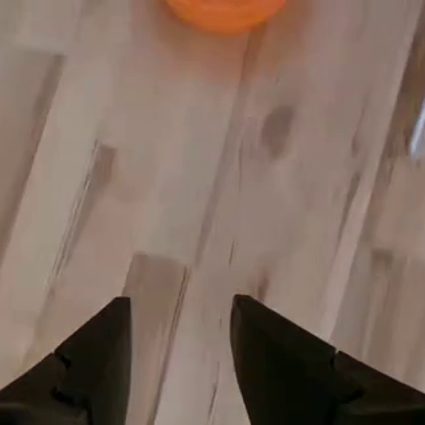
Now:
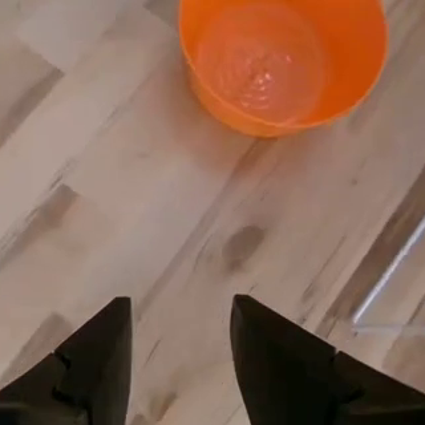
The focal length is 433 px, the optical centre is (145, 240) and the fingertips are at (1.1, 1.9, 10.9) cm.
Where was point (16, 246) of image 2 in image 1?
[85, 209]
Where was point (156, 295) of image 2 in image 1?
[215, 206]
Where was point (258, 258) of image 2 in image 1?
[295, 134]
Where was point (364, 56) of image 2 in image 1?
out of view
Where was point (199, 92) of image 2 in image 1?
[184, 11]
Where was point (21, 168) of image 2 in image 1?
[63, 147]
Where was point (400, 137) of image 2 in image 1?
out of view
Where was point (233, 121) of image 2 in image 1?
[223, 23]
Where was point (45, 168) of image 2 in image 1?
[82, 138]
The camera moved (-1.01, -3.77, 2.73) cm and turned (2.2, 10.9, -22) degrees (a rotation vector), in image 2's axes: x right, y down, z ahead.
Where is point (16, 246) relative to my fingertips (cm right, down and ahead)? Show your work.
Same point in image 1: (85, 209)
Lens distortion: small
With the camera's turn undone = (85, 209) rotated by (-2.2, -10.9, 22) degrees = (14, 187)
Shift in y = 187 - 246 = -59 px
Pixels from centre = 187 - 240 = -53 px
Depth = (focal length * move down - pixels from centre * move ahead) / shift = (433 * (-3.77) - (-53) * 2.73) / (-59) = (-1632.41 - (-144.69)) / (-59) = -1487.72 / (-59) = 25.2 cm
Right of the camera = (x - centre x) * depth / focal length = (16 - 145) * 25.2 / 433 = -7.5 cm
Down from the camera = (y - centre y) * depth / focal length = (246 - 240) * 25.2 / 433 = 0.3 cm
From the fingertips = (right, down, depth) - fingertips = (-7.5, 0.3, 25.2) - (1.1, 1.9, 10.9) = (-8.6, -1.6, 14.3) cm
If I closed now, would that point be between the fingertips? no
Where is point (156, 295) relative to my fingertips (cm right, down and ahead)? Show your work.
Same point in image 1: (215, 206)
Lens distortion: small
With the camera's turn undone = (215, 206) rotated by (-2.2, -10.9, 22) degrees = (138, 235)
Shift in y = 235 - 295 = -60 px
Pixels from centre = 235 - 240 = -5 px
Depth = (focal length * move down - pixels from centre * move ahead) / shift = (433 * (-3.77) - (-5) * 2.73) / (-60) = (-1632.41 - (-13.65)) / (-60) = -1618.76 / (-60) = 27.0 cm
Right of the camera = (x - centre x) * depth / focal length = (156 - 145) * 27.0 / 433 = 0.7 cm
Down from the camera = (y - centre y) * depth / focal length = (295 - 240) * 27.0 / 433 = 3.4 cm
From the fingertips = (right, down, depth) - fingertips = (0.7, 3.4, 27.0) - (1.1, 1.9, 10.9) = (-0.4, 1.5, 16.1) cm
If I closed now, would that point be between the fingertips? no
